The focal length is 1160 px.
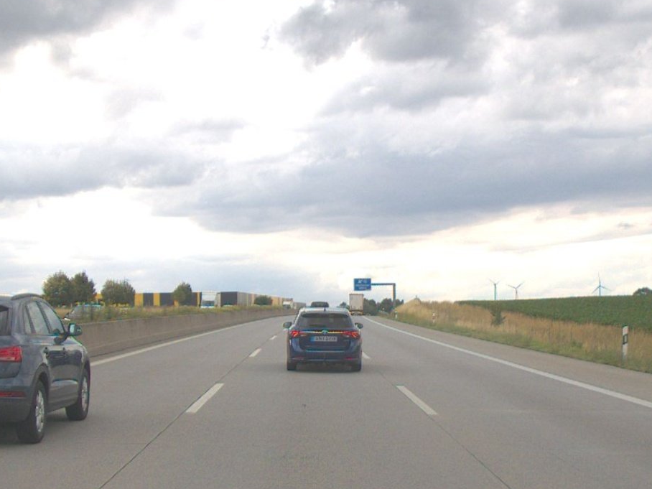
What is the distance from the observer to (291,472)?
1058 centimetres

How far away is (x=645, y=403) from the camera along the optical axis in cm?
1889

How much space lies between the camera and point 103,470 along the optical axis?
1052 cm

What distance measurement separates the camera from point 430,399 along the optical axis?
19.4 metres

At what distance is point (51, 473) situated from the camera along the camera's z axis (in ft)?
34.0

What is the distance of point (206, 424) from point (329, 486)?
5.27 meters

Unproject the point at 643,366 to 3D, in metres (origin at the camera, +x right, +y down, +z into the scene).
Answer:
(8.11, 2.98, 29.58)

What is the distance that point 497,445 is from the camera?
12.8m

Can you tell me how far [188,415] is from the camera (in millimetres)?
15945

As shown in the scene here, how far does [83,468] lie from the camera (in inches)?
422

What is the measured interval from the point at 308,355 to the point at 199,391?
535 centimetres

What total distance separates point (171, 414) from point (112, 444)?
3535mm

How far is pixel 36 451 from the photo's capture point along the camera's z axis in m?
11.9

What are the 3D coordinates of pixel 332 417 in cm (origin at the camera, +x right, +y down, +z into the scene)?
(9, 225, 1571)

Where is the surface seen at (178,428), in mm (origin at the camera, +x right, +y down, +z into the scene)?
(-1825, 2166, 14231)
